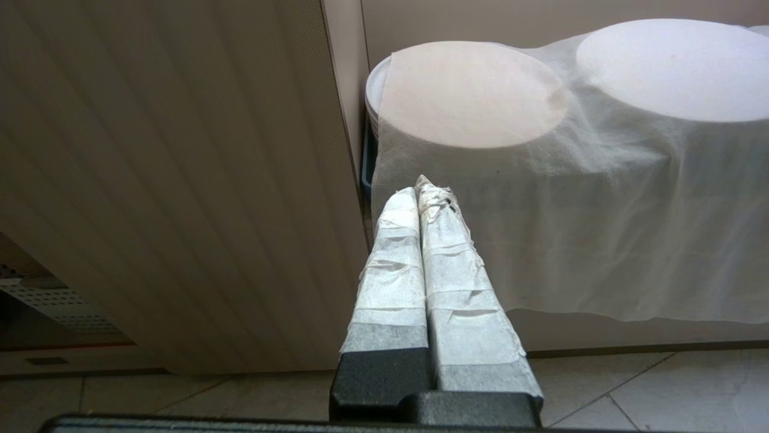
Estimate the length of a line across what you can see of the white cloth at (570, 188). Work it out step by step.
Actual size ≈ 38.7 cm
Opposite edges: (570, 38), (570, 312)
Size in the image = 312 − 38 = 274 px
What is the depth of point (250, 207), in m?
0.411
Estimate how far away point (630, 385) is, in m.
0.679
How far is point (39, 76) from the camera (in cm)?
30.7
